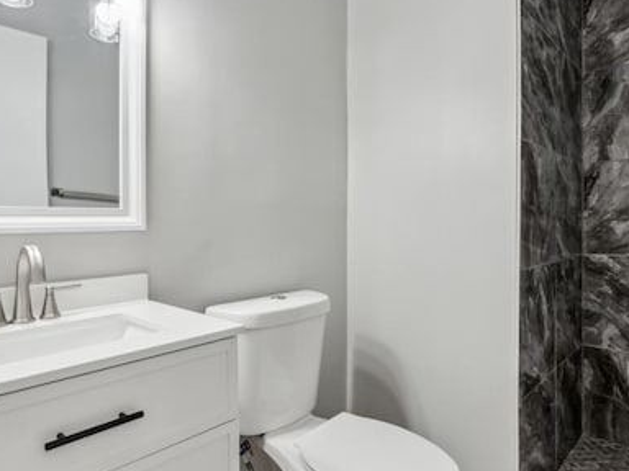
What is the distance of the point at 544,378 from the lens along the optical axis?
177 centimetres

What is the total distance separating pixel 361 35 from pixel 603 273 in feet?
5.32

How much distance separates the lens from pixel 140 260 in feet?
4.68

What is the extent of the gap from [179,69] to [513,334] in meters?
1.43

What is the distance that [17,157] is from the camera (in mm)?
1233

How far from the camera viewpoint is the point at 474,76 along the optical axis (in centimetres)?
164

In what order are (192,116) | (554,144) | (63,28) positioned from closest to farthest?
(63,28)
(192,116)
(554,144)

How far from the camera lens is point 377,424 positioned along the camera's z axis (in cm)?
156

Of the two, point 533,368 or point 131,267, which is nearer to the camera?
point 131,267

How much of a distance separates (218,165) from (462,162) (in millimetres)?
890

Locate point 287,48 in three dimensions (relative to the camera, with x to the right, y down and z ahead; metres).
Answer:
(-0.10, -0.75, 1.82)

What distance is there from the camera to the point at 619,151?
2093 mm

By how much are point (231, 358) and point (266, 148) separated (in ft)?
2.89

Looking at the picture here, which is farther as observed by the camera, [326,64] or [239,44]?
[326,64]

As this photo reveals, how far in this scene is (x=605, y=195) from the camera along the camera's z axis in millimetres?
2142

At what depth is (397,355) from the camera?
1.93m

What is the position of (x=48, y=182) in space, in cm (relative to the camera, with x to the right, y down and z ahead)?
(-70, -14, 128)

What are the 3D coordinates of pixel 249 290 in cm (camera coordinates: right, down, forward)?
(-23, 20, 171)

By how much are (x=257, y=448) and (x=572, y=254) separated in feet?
5.28

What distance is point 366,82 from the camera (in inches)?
79.1

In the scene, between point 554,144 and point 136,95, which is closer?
point 136,95

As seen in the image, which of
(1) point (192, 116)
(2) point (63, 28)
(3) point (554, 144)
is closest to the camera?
(2) point (63, 28)

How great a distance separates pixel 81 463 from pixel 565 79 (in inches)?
87.3
